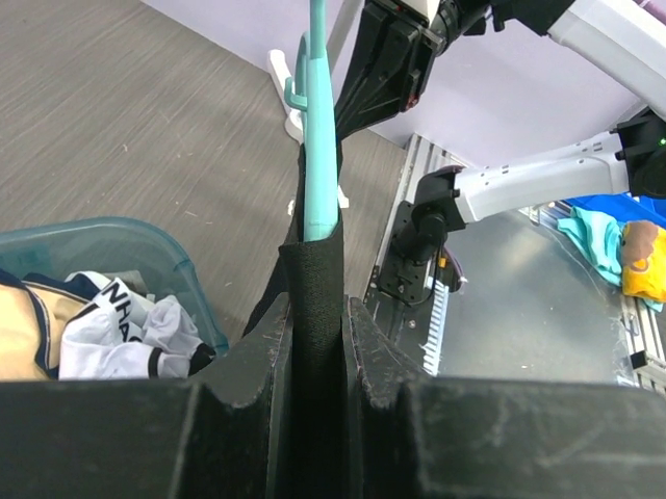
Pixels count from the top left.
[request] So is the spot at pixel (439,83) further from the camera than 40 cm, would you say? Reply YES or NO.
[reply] YES
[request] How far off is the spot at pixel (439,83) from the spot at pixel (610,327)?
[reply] 54.9 cm
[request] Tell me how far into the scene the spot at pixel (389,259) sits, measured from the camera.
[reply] 69.5 cm
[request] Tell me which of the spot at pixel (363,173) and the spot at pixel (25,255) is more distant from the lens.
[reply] the spot at pixel (363,173)
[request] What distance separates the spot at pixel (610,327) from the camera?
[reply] 83.3 cm
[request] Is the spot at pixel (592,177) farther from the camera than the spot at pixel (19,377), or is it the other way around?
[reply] the spot at pixel (592,177)
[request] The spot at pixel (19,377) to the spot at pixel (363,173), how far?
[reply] 59.0 cm
